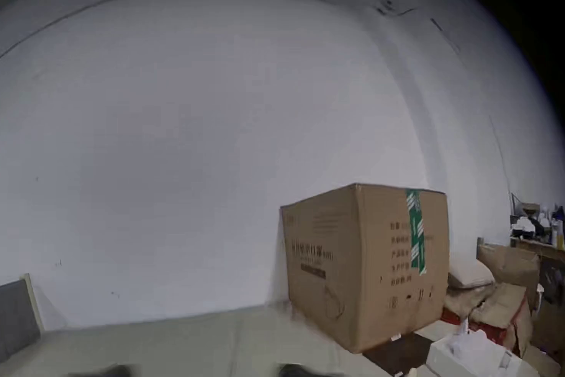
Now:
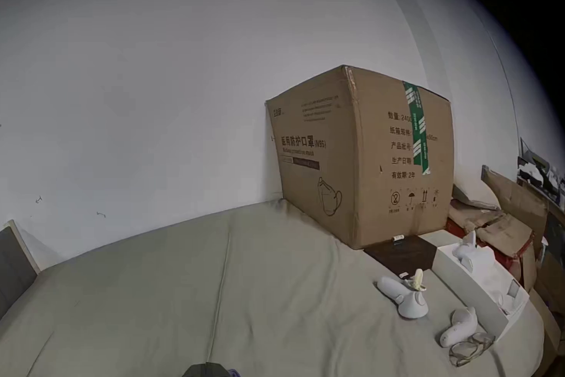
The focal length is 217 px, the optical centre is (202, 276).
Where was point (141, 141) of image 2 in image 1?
[163, 233]
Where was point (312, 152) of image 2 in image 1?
[319, 262]
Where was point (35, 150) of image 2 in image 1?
[64, 215]
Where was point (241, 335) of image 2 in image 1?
out of view
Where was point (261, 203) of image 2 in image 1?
[268, 305]
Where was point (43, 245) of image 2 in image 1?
[52, 307]
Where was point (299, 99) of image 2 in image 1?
[311, 211]
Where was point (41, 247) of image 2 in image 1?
[50, 309]
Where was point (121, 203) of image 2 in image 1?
[136, 288]
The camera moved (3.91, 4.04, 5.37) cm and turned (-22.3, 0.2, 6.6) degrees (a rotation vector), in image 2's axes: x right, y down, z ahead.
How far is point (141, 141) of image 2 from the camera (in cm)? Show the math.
Same point in image 1: (163, 233)
Lens distortion: too large to triangulate
Depth by eye ≈ 84.7 cm
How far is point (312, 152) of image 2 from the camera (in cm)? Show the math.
Same point in image 1: (319, 262)
Lens distortion: too large to triangulate
Depth by eye ≈ 59.0 cm
